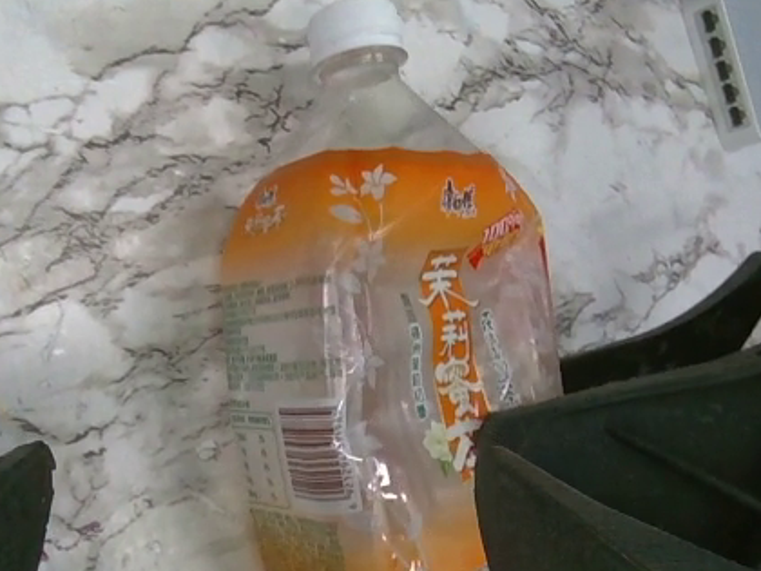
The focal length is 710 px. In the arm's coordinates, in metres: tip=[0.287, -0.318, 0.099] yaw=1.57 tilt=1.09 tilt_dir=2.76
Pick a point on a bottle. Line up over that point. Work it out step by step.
Bottle: at (390, 318)
Going straight down, the gripper lands at: (110, 456)
Gap right in the image ≈ 0.048 m
Gap up in the image ≈ 0.037 m
Image right, in the arm's axes = (cos(yaw), sin(yaw)) = (cos(1.57), sin(1.57)) = (0.001, 1.000)
Image up, in the arm's axes = (-sin(yaw), cos(yaw)) = (-1.000, 0.001)
Move = gap right × image right + gap up × image up = 0.048 × (0.001, 1.000) + 0.037 × (-1.000, 0.001) = (-0.037, 0.048) m
New position = tip + move = (0.287, -0.318) + (-0.037, 0.048) = (0.250, -0.270) m
Distance to move = √((-0.037)² + 0.048²) = 0.061 m
Lined up before moving (within 0.02 m)? 0.061 ≥ 0.02, so no
